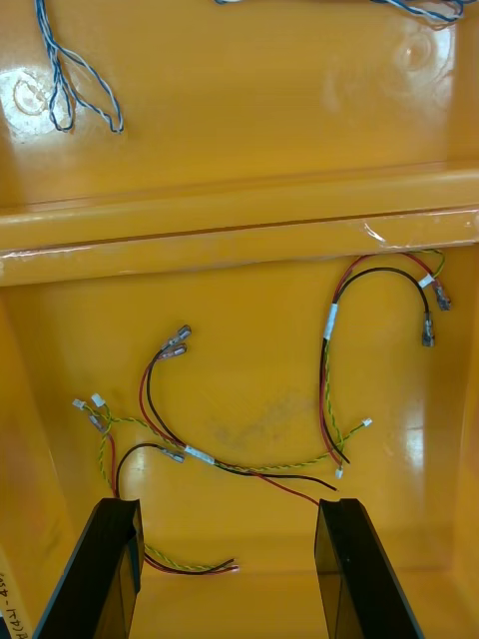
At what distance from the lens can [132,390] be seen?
0.896ft

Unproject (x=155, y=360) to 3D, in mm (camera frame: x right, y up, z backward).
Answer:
(-50, -28, -263)

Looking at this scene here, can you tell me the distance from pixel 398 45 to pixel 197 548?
1.204 ft

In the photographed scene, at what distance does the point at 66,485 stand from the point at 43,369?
0.326 ft

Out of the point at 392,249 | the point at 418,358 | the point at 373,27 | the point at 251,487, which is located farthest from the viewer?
the point at 251,487

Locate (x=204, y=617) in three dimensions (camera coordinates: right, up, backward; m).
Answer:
(-0.021, -0.231, -0.301)

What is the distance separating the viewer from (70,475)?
0.983 ft

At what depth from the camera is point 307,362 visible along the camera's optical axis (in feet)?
0.861

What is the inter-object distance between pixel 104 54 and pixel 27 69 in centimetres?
4.3

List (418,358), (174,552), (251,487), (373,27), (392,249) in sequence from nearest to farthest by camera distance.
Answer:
(392,249)
(373,27)
(418,358)
(251,487)
(174,552)

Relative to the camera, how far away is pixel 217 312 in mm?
253

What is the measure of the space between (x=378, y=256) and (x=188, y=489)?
0.710ft

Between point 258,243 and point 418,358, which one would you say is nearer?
point 258,243

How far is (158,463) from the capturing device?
0.958ft

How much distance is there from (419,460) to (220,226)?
23.1 cm

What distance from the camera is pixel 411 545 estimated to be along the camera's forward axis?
0.311m

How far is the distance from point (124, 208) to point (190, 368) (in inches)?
4.97

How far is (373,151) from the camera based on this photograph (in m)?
0.219

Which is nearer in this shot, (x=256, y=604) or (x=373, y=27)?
(x=373, y=27)

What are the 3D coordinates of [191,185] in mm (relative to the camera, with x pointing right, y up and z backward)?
(-23, 77, -228)

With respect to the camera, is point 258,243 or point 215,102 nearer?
point 258,243

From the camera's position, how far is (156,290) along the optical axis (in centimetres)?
24.9

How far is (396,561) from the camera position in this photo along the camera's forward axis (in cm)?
31.6
